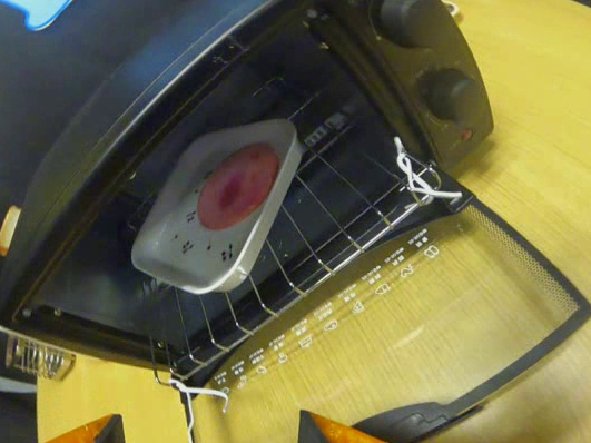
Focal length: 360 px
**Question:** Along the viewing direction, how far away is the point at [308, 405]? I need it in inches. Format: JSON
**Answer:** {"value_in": 8.3}

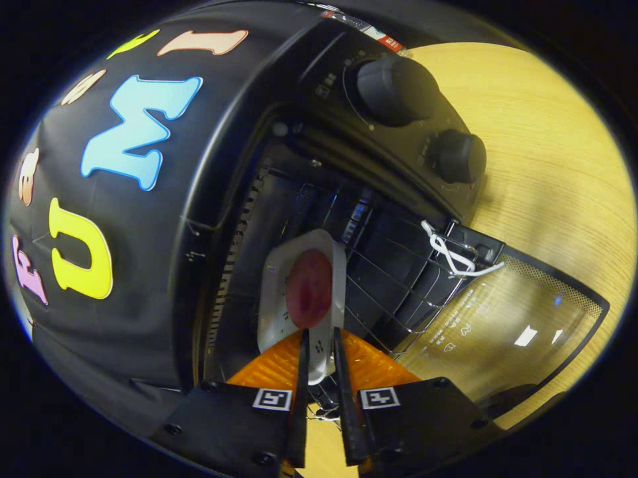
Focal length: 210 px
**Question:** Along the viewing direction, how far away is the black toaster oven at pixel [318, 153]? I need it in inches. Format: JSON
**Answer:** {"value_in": 3.0}

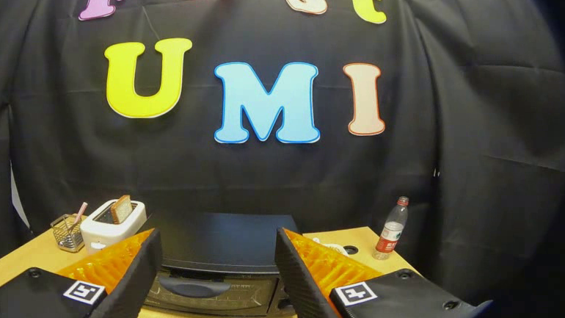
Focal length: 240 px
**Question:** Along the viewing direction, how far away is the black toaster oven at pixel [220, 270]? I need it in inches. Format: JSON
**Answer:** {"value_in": 12.3}

